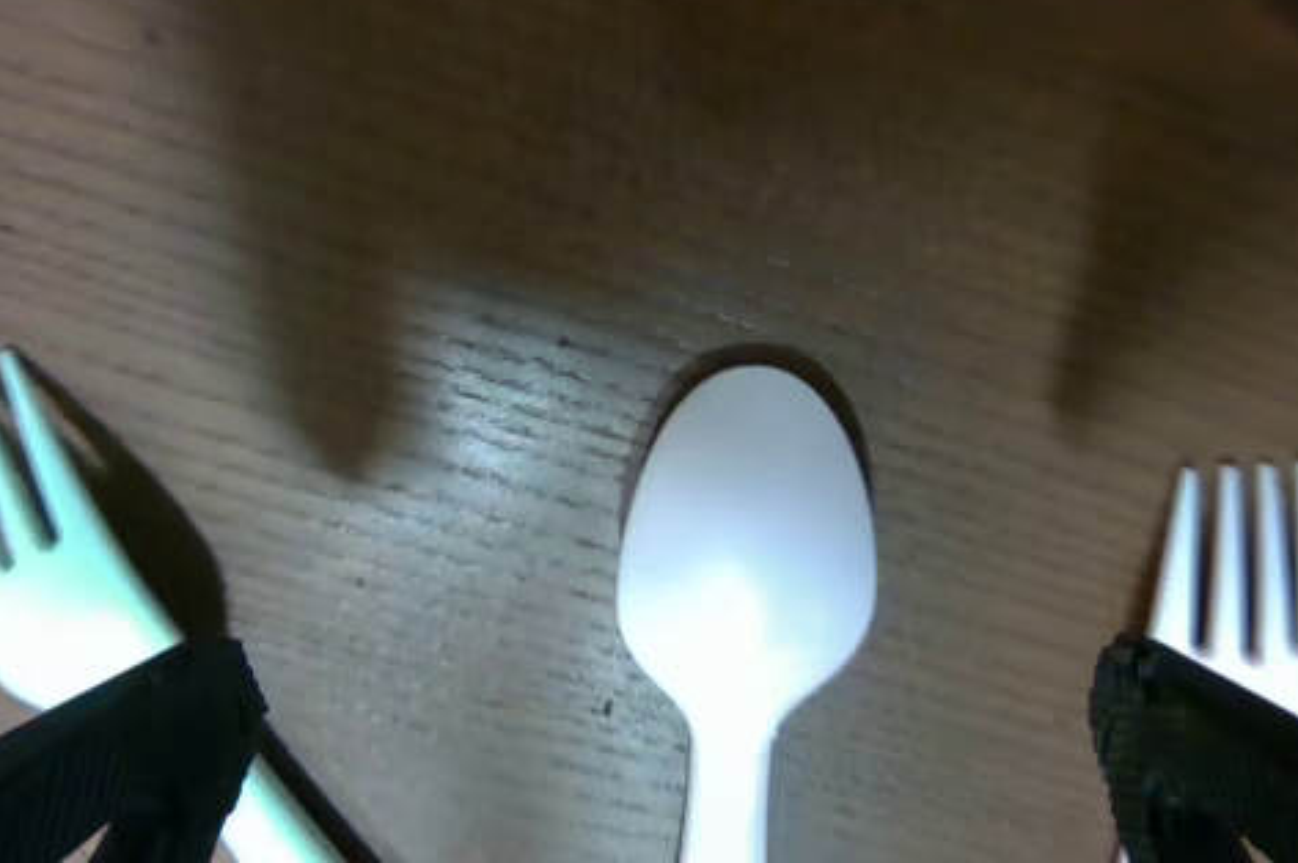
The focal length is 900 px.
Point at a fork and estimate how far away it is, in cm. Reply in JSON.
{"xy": [1277, 658], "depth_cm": 11.9}
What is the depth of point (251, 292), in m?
0.107
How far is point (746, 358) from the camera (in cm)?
11.0
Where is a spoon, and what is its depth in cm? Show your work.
Pixel: (746, 600)
Endpoints: (620, 614), (870, 614)
Size in the image = 870 − 620 = 250 px
True size ≈ 3.3 cm
Distance = focal length × true size ÷ size in the image = 900 × 3.3 ÷ 250 = 11.9 cm
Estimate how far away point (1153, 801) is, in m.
0.083
